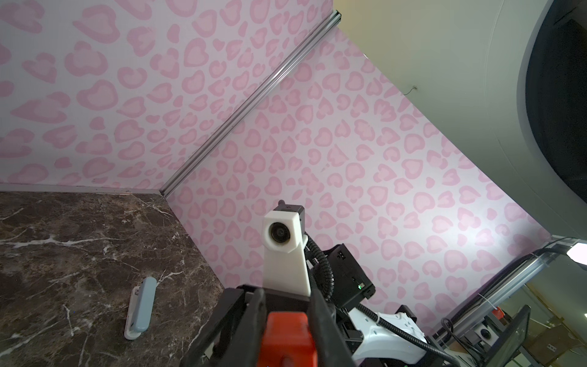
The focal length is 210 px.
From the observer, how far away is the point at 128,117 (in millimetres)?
522

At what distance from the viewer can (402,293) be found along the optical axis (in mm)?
721

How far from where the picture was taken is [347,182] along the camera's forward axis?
0.775 m

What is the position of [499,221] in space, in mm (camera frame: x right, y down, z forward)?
(712, 119, 682)

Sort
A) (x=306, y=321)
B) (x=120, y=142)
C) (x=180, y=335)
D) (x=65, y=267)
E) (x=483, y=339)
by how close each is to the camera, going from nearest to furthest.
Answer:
(x=306, y=321), (x=65, y=267), (x=180, y=335), (x=120, y=142), (x=483, y=339)

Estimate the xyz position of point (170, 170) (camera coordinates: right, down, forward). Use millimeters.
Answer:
(-449, -47, 804)

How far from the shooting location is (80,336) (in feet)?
1.163

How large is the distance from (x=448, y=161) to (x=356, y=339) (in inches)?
27.85

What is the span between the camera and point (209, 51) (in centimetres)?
54.9

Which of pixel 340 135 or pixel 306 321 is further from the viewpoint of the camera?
pixel 340 135

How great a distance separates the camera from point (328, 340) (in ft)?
0.204

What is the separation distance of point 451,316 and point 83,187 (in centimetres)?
117.2

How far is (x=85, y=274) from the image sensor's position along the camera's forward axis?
0.423 m

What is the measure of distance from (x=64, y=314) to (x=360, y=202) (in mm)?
794

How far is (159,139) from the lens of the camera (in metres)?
0.651

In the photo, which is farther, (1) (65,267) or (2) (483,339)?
(2) (483,339)

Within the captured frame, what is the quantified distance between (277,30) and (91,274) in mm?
780

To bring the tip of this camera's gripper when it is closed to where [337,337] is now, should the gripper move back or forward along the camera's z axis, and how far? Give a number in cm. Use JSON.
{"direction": "back", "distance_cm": 3.0}

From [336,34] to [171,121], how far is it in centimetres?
67.8

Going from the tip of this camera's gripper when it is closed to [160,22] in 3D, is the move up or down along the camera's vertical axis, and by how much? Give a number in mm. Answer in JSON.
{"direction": "up", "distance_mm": 361}

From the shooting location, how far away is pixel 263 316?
0.267 feet

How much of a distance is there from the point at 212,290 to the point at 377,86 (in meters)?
0.898

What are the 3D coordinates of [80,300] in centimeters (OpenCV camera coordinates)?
(-38.7, 20.8, 38.7)

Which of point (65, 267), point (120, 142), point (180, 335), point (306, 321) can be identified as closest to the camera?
point (306, 321)

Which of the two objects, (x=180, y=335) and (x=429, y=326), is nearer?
(x=180, y=335)

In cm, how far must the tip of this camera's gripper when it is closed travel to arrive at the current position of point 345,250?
19.7

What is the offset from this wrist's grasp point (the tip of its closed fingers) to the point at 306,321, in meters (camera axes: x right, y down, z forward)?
(0.008, -0.005, -0.021)
